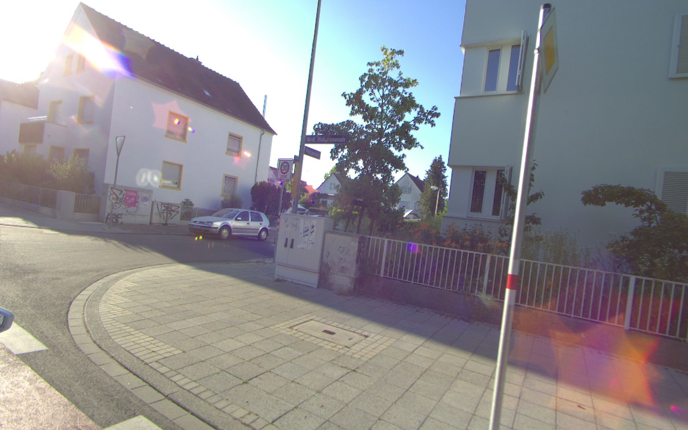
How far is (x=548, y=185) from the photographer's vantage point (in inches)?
306

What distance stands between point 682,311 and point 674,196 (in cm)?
317

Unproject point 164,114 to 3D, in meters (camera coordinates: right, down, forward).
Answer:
(-10.73, -6.29, 20.93)

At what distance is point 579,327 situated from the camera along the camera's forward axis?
519 centimetres

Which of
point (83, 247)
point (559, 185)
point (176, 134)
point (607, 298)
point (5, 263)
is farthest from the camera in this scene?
point (176, 134)

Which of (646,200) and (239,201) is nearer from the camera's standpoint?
(646,200)

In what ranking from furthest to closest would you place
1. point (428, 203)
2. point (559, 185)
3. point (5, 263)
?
point (428, 203)
point (559, 185)
point (5, 263)

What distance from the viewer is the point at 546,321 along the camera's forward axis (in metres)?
5.39

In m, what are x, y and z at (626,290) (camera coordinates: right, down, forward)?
(4.63, 1.04, 5.82)

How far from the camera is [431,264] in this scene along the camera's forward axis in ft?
21.9

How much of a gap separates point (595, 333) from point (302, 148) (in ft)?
21.2

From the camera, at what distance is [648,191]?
6961mm

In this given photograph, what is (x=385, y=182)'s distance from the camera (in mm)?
7763

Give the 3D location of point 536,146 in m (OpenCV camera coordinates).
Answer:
(1.31, -0.52, 2.42)

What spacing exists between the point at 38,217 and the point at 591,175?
18.2m

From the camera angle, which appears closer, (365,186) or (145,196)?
(365,186)

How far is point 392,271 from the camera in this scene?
7395 millimetres

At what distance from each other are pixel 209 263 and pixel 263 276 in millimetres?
2654

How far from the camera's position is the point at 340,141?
7.71m

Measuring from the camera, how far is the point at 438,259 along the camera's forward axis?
640 centimetres

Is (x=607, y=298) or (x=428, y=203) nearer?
(x=607, y=298)

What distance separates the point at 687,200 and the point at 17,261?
1268 cm

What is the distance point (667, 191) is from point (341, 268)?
6.41 meters
